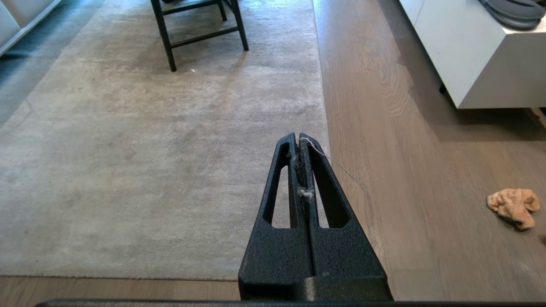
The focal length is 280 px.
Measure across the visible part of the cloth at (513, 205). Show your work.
Actual span ≈ 12.3 cm
Opposite edges: (505, 220), (524, 188)
Span in pixels = √((524 − 505)² + (220 − 188)²) = 37 px
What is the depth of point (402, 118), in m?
1.147
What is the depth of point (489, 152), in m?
1.027
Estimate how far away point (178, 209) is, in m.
0.946
